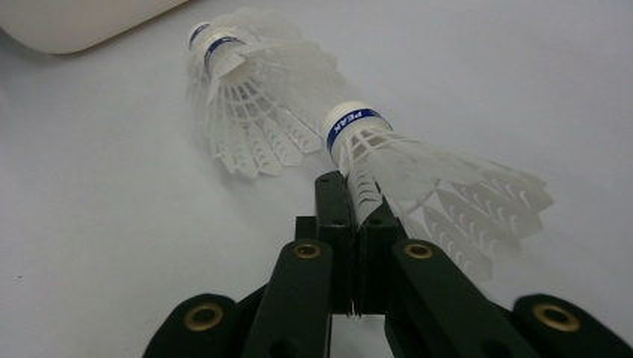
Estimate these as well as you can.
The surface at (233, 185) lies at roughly 15.5 centimeters from the camera.
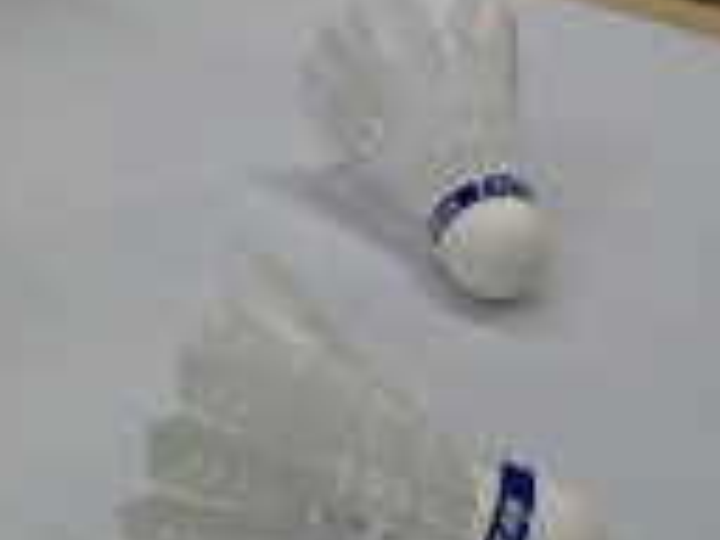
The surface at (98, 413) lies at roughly 25.0 centimeters from the camera.
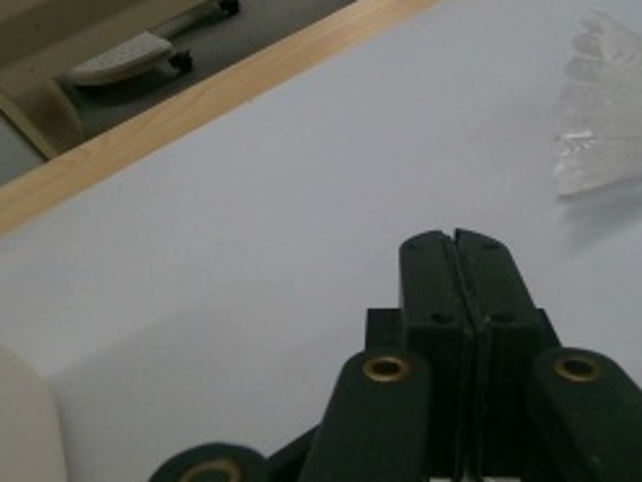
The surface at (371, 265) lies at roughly 21.8 centimeters from the camera.
